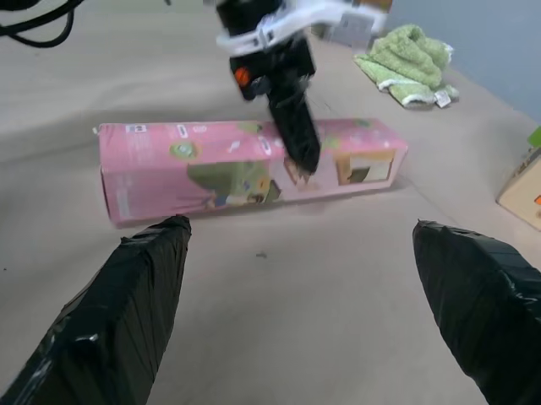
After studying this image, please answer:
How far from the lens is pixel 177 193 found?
0.243 m

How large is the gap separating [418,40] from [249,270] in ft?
1.497

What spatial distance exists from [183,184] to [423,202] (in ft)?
0.775

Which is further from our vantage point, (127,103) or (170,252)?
(127,103)

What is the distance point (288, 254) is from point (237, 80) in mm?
132

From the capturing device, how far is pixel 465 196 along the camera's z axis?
356 millimetres

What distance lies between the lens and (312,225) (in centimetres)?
27.6

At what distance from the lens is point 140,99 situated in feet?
1.152

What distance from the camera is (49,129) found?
0.961 ft

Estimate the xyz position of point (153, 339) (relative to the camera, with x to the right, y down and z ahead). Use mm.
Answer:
(-24, 29, 71)

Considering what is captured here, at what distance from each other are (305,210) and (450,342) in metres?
0.209

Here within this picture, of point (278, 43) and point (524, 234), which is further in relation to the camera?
point (524, 234)

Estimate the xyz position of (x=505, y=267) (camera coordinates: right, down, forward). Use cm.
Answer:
(4.7, 1.3, 6.5)

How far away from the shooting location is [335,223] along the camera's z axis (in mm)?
283

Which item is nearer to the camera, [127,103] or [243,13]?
[243,13]

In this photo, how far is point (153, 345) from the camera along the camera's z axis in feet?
0.234

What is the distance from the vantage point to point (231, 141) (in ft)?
0.834

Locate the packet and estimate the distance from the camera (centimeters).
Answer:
(170,169), 22.7 centimeters
